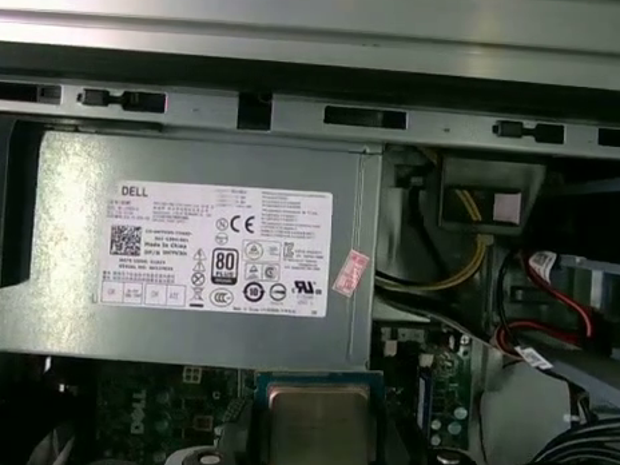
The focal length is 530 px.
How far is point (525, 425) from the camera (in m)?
0.339
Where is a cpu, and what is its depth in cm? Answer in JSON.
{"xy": [320, 436], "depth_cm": 14.9}
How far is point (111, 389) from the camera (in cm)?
31.9
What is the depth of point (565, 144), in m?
0.175
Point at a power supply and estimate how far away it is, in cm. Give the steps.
Pixel: (183, 251)
Edge pixels: (32, 237), (354, 260)
Apparent size = √((354 - 32)² + (260 - 237)²) = 323 px
True size ≈ 11.0 cm
Depth = focal length · true size / apparent size = 530 · 11.0 / 323 = 18.0 cm
